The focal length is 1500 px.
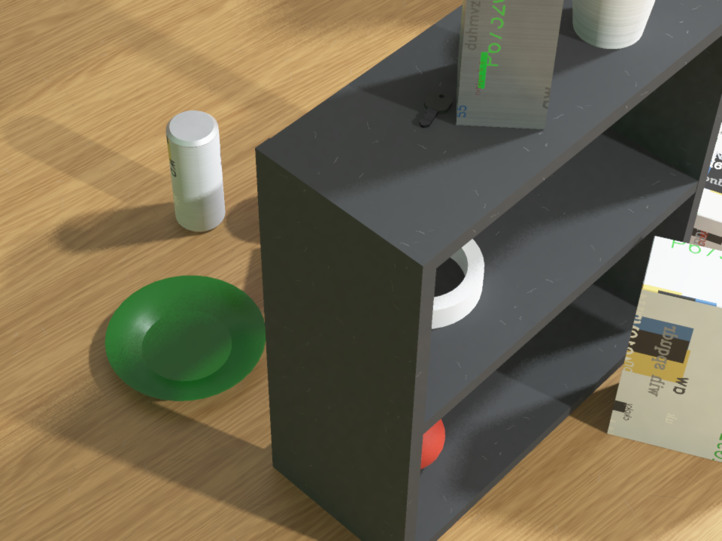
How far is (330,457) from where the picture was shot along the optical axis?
1304mm

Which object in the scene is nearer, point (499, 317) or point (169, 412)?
point (499, 317)

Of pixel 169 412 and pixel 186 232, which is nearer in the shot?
pixel 169 412

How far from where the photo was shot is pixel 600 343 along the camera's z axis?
149.2cm

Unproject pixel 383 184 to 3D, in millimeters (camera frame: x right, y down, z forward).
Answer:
(16, -61, 1071)

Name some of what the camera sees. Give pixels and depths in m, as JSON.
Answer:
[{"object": "can", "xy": [195, 170], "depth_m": 1.526}]

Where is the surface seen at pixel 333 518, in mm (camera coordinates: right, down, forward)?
(-25, 226, 1373)

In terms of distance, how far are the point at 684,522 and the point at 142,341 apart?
21.72 inches

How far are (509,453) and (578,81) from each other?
409 millimetres

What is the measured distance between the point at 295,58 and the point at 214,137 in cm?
30.7

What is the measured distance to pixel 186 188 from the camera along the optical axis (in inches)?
60.97

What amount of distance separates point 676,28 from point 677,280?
0.727ft

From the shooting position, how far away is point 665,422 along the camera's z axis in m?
1.40

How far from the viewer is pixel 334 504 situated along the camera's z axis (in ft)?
4.45

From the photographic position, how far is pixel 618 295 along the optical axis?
1.53 m

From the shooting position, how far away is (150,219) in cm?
161.3

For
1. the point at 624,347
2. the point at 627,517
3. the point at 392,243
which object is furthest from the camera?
the point at 624,347

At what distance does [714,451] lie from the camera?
140.9 centimetres
